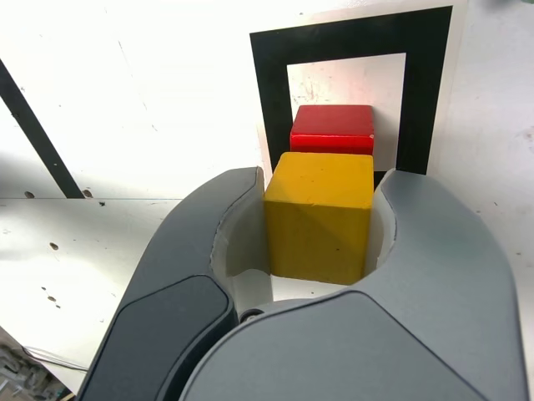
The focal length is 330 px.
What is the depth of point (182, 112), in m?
0.21
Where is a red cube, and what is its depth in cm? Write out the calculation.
Location: (325, 129)
Endpoints: (291, 130), (373, 130)
Apparent size = 373 − 291 = 82 px
Real size ≈ 3.9 cm
Depth = focal length × real size / apparent size = 330 × 3.9 / 82 = 15.7 cm
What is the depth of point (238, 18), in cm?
17.0
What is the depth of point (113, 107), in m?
0.22
